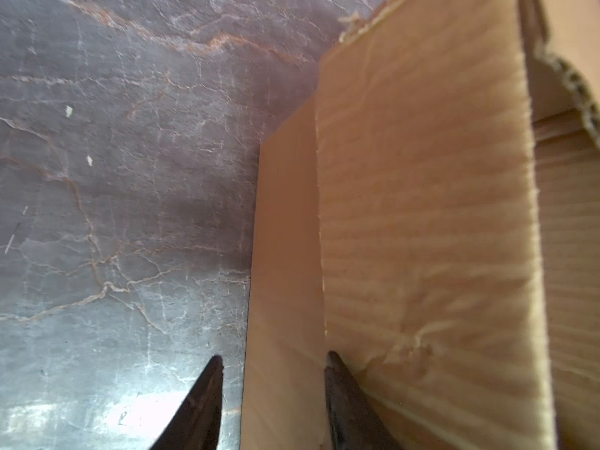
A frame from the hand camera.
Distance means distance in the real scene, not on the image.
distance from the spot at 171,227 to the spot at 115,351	0.077 metres
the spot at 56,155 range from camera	0.134 metres
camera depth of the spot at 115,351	0.143 metres
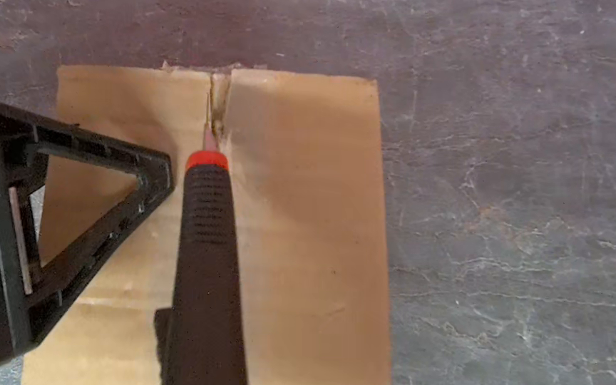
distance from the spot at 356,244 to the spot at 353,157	0.032 metres
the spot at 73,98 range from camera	0.176 metres
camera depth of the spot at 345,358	0.179 metres
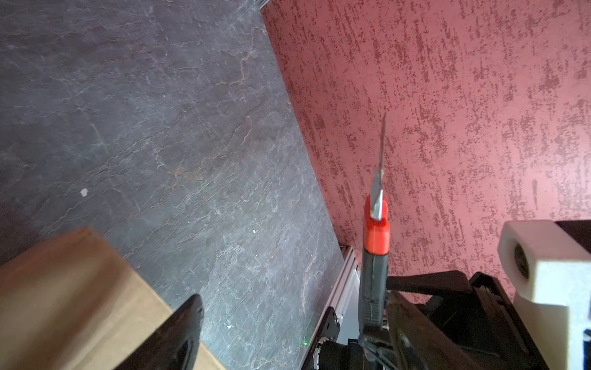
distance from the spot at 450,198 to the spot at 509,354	0.461 metres
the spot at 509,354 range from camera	0.128 metres
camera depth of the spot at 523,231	0.116 metres
